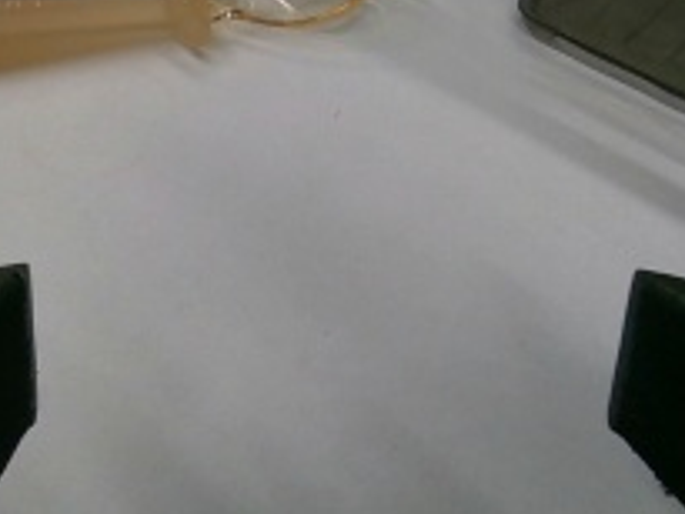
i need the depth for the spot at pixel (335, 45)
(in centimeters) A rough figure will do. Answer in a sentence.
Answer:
The spot at pixel (335, 45) has a depth from the camera of 19 centimeters.
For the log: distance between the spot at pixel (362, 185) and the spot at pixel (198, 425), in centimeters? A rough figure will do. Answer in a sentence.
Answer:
Measured point to point, the spot at pixel (362, 185) and the spot at pixel (198, 425) are 7 centimeters apart.
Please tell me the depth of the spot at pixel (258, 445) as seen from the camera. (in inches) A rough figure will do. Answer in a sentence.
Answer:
Measured from the camera, the spot at pixel (258, 445) is 5 inches away.
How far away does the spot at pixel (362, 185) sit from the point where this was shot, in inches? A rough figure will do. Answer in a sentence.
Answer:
Seen from the camera, the spot at pixel (362, 185) lies at a depth of 7 inches.
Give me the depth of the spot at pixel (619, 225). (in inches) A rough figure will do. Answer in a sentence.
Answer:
In camera coordinates, the spot at pixel (619, 225) has a depth of 6 inches.
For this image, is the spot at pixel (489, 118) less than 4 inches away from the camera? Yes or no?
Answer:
No
